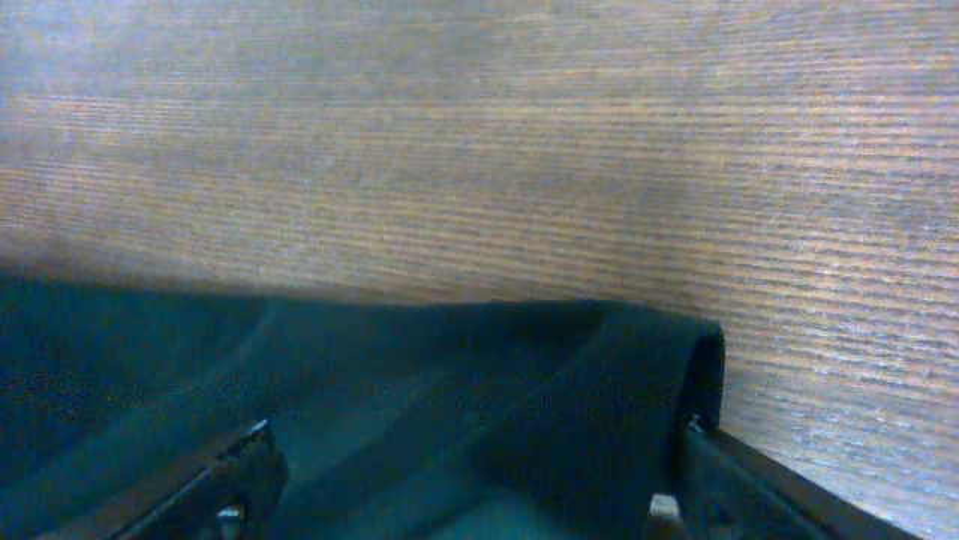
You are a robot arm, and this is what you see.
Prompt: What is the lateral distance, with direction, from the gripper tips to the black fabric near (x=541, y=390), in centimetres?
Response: Roughly 1.6cm right.

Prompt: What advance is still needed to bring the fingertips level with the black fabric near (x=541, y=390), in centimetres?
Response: 2.4cm along the approach axis.

